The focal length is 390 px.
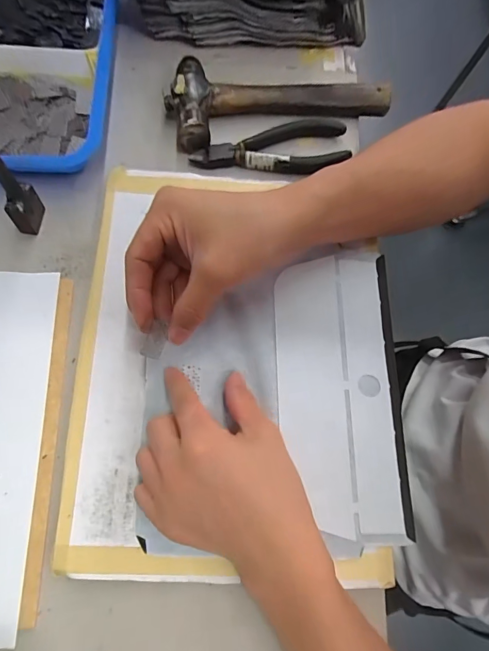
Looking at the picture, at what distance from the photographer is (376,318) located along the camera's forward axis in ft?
1.11

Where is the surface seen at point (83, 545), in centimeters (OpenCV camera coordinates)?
(-11.5, 15.8, 24.7)

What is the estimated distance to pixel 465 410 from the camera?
41.1cm

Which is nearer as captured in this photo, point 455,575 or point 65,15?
point 455,575

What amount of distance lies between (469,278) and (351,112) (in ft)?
3.67

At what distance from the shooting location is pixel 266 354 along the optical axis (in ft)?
1.03

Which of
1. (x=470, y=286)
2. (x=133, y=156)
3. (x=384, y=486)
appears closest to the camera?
(x=384, y=486)

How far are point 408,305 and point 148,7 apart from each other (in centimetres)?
120.8

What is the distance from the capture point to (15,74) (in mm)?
413

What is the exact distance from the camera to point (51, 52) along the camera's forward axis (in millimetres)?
406

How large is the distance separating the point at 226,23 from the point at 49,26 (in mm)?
174

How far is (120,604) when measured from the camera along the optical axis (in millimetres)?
241

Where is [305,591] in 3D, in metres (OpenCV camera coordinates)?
(0.035, 0.154, 0.200)

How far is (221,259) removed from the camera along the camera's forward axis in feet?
0.85

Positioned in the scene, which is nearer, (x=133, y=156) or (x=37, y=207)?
(x=37, y=207)

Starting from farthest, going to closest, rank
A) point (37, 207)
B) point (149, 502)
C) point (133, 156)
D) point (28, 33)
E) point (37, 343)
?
point (28, 33) → point (133, 156) → point (37, 207) → point (37, 343) → point (149, 502)

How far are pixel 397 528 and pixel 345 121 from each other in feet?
1.21

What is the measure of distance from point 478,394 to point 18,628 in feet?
1.49

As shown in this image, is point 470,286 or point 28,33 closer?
point 28,33

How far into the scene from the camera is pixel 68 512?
256 mm

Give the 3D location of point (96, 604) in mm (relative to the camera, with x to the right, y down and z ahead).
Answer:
(-105, 199, 238)

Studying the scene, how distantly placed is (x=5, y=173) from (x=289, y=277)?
0.23 m

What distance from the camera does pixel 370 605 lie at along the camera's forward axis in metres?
0.24
